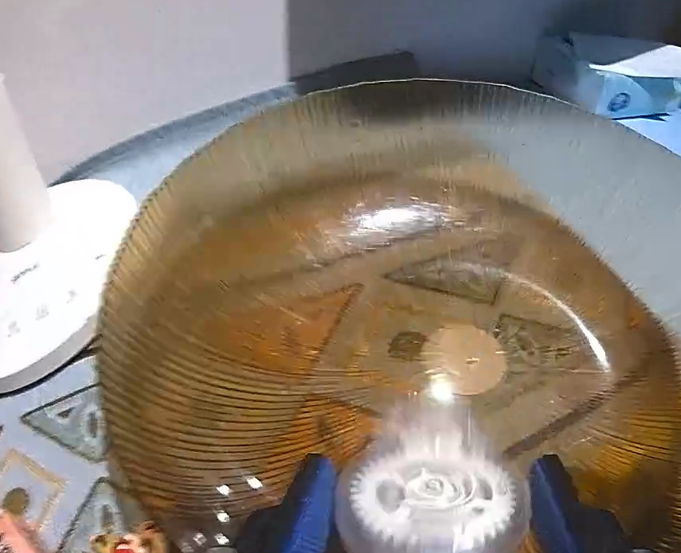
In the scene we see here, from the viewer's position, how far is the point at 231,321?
20.4 cm

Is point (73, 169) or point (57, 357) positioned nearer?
point (57, 357)

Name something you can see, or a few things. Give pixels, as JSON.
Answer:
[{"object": "large amber ribbed glass plate", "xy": [592, 159]}]

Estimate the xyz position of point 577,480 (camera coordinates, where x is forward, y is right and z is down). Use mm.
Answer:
(164, 92, 79)

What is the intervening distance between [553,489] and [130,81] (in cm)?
34.0

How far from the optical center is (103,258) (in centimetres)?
24.4

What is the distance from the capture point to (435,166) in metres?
0.27

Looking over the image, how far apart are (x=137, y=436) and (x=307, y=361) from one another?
95 mm

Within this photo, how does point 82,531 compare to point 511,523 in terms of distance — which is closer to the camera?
point 511,523

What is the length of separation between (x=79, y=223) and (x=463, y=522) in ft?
0.88

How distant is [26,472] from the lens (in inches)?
7.04

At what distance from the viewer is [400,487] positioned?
105mm

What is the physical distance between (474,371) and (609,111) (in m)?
0.31

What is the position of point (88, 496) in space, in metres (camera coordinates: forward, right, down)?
(0.172, -0.110, 0.086)

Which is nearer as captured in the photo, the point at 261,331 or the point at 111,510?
the point at 111,510

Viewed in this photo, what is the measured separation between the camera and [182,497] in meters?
0.12

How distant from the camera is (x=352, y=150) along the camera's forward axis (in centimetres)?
25.2

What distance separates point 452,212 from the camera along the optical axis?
26.8 cm
